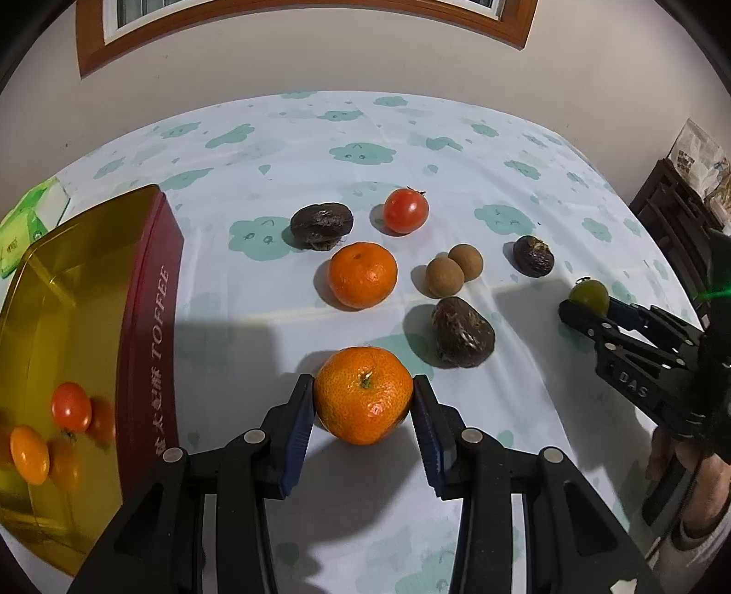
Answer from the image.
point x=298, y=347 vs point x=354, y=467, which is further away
point x=298, y=347
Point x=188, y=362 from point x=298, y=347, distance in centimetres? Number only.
6.5
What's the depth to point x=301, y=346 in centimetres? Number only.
14.8
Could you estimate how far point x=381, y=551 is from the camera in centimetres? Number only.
9.2
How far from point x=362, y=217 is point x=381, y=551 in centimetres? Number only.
21.4
